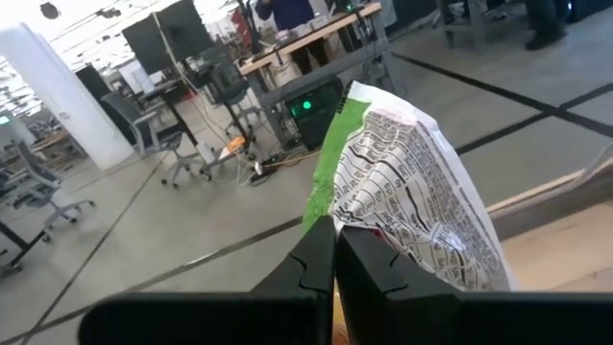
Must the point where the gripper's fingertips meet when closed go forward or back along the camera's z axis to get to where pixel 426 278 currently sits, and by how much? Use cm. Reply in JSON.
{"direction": "back", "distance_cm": 4.6}

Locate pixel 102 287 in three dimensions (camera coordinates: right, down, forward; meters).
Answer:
(-1.599, 0.874, 2.391)

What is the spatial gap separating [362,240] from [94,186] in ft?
19.58

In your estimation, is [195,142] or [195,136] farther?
[195,136]

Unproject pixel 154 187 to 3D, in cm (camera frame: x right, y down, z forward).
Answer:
(-194.1, 14.7, 390.2)

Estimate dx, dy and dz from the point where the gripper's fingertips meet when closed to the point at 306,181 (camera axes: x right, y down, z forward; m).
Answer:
(-0.021, 0.027, 2.306)

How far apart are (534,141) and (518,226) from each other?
69.72 inches

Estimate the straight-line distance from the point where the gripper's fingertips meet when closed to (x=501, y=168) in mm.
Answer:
1821

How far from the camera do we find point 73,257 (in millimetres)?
3091

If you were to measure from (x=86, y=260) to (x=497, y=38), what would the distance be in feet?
15.10

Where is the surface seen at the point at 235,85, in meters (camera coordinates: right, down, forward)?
(-0.780, -0.957, 3.300)

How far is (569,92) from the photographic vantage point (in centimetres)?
191.0

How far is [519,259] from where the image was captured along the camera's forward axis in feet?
0.86

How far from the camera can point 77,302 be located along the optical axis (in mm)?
2364

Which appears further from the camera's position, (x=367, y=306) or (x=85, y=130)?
(x=85, y=130)

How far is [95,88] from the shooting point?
413.7 centimetres

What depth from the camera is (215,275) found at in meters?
1.93

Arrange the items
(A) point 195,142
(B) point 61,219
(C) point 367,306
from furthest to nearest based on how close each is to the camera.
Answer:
1. (B) point 61,219
2. (A) point 195,142
3. (C) point 367,306

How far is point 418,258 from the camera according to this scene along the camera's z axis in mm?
105

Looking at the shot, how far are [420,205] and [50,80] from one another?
5.56 meters

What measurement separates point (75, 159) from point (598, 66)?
21.194 feet

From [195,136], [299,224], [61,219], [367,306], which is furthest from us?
[61,219]

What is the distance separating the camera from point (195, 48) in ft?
9.62

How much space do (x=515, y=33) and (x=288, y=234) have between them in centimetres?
301.5

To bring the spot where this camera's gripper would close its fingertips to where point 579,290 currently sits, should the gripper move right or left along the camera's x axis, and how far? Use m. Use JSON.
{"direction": "right", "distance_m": 0.191}

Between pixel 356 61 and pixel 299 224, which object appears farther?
pixel 356 61

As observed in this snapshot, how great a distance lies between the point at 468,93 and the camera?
8.045 feet
